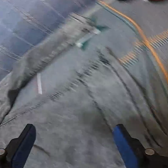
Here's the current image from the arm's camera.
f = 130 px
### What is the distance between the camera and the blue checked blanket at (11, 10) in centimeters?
34.2 centimetres

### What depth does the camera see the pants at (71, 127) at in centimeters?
17.6 centimetres

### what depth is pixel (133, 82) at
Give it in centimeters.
15.2 centimetres

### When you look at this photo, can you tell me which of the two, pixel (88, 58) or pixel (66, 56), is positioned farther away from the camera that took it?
Pixel (66, 56)

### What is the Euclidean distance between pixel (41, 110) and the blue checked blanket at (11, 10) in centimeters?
36.0 centimetres

